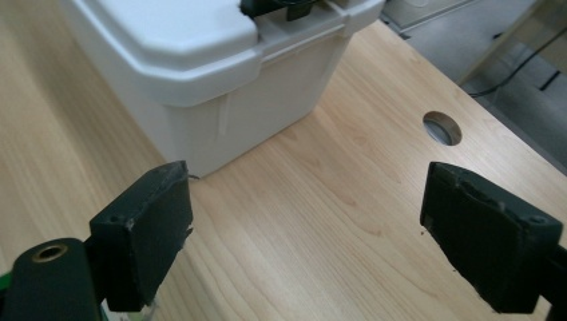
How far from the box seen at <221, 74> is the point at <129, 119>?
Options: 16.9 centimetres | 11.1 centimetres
16.9 centimetres
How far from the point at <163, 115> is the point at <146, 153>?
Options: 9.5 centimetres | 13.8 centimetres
9.5 centimetres
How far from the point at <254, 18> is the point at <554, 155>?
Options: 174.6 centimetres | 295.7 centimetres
174.6 centimetres
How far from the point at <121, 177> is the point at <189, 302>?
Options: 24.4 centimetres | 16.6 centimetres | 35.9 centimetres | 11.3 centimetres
11.3 centimetres
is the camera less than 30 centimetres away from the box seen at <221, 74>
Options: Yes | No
Yes
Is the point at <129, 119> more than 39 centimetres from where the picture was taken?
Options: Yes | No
No
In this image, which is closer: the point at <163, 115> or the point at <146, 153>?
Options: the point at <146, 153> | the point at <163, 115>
the point at <163, 115>
